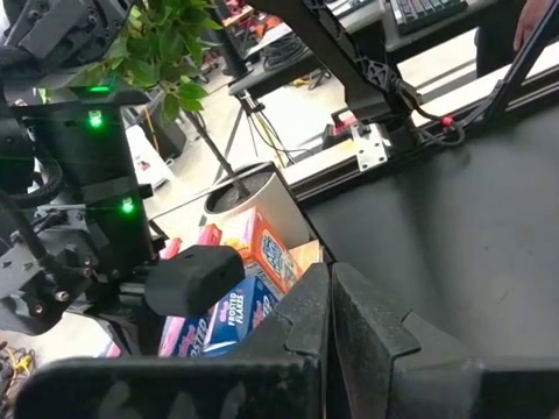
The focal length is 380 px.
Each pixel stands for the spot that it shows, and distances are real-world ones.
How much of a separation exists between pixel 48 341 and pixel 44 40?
10.319 ft

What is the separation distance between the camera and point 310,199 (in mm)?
679

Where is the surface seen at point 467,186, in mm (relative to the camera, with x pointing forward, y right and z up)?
(507, 259, 31)

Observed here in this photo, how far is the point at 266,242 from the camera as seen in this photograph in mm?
409

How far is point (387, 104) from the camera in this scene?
540 mm

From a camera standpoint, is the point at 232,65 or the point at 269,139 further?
the point at 269,139

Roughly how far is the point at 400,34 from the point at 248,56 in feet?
1.441

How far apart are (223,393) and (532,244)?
45.2 centimetres

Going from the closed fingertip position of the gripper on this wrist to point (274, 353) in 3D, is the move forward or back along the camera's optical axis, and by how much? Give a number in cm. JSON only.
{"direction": "back", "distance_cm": 5.0}

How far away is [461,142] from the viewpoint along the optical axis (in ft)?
1.904

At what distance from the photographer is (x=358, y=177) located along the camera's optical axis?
25.30 inches

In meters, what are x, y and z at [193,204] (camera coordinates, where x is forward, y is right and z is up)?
(3.299, -0.736, 0.044)

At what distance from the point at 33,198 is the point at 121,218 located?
0.169 ft

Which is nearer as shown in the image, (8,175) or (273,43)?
(8,175)

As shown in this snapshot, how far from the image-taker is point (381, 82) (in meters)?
0.536

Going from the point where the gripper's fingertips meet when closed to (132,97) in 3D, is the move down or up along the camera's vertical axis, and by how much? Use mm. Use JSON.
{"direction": "up", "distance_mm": 98}

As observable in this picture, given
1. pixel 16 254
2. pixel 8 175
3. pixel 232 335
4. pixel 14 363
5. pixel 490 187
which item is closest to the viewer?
pixel 8 175

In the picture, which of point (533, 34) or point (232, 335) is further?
point (533, 34)

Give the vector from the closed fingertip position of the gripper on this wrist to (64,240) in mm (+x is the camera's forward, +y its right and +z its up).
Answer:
(122, -144, 1)

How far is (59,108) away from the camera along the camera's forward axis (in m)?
0.232

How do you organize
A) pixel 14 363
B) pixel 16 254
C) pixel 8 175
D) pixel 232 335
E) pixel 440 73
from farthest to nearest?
1. pixel 14 363
2. pixel 440 73
3. pixel 232 335
4. pixel 16 254
5. pixel 8 175

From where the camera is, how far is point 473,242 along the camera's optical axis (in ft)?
1.424

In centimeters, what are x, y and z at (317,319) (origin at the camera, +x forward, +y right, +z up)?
(7.0, 0.7, -2.1)

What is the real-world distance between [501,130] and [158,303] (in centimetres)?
55.2

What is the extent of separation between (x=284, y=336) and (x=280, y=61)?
3.375ft

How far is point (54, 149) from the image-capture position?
238 millimetres

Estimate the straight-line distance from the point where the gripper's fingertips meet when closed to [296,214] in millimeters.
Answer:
427
